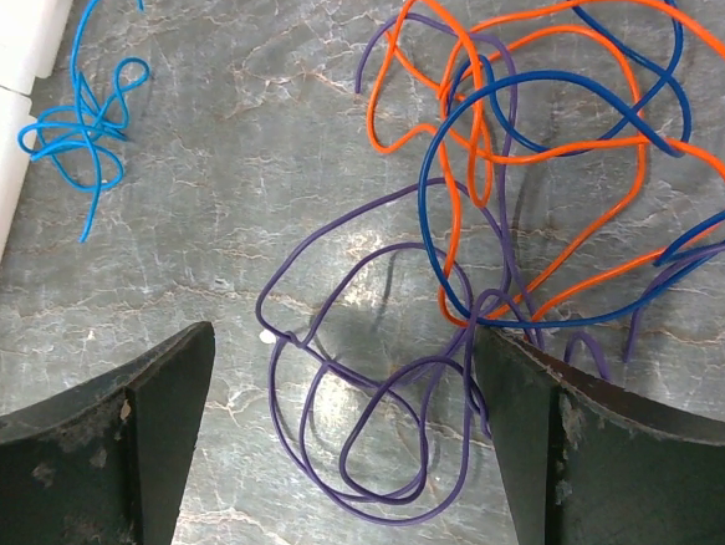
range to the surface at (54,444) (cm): 6.8
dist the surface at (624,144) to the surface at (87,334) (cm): 23.6
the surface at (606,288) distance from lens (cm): 15.1
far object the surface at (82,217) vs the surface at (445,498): surface at (82,217)
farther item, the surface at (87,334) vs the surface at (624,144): surface at (87,334)
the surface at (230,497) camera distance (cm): 19.9
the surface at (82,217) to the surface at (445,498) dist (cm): 20.4
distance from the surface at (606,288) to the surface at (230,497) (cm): 16.4
